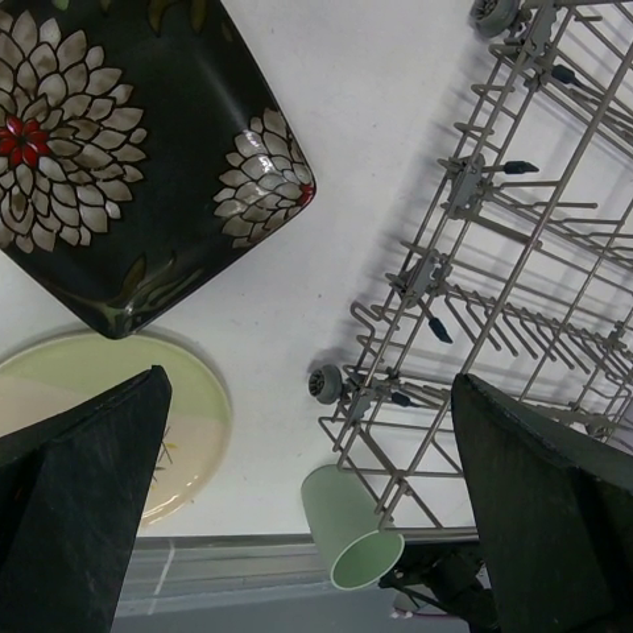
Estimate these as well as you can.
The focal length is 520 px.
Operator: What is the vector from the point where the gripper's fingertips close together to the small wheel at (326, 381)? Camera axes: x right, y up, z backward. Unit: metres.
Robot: (0.004, -0.036, -0.302)
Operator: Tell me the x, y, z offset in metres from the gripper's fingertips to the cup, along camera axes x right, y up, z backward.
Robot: (0.015, -0.162, -0.354)
